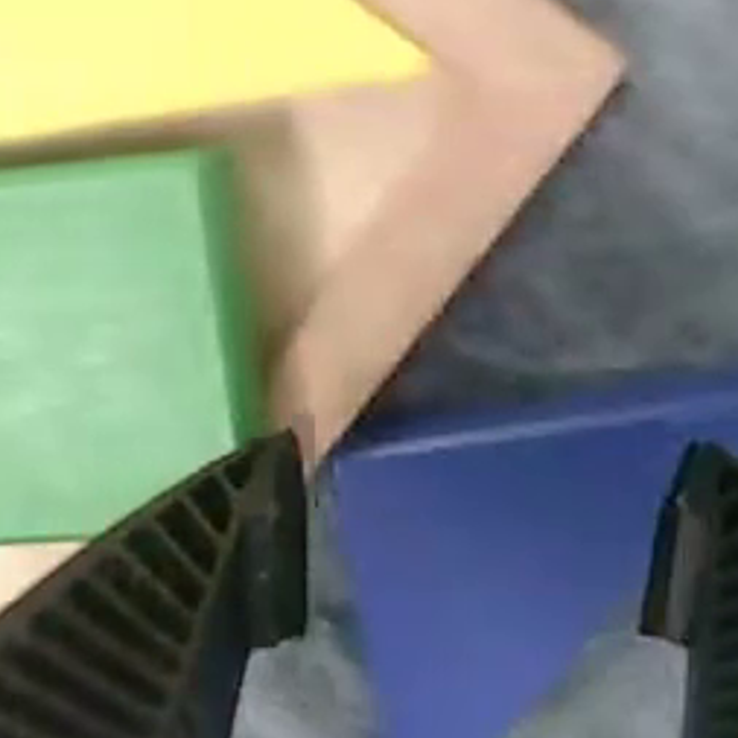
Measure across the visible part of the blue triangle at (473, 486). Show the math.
Physical size: about 3.3 cm
Edges: (393, 412), (618, 620)
Size in pixels = sqrt((618 - 393)^2 + (620 - 412)^2) = 306 px
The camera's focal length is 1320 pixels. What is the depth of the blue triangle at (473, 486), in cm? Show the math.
Distance from the camera = focal length * physical size / size in pixels = 1320 * 3.3 / 306 = 14.2 cm
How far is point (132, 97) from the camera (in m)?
0.123
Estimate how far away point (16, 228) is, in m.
0.125
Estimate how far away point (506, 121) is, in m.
0.125
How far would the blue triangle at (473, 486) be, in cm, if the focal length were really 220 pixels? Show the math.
Distance from the camera = focal length * physical size / size in pixels = 220 * 3.3 / 306 = 2.4 cm
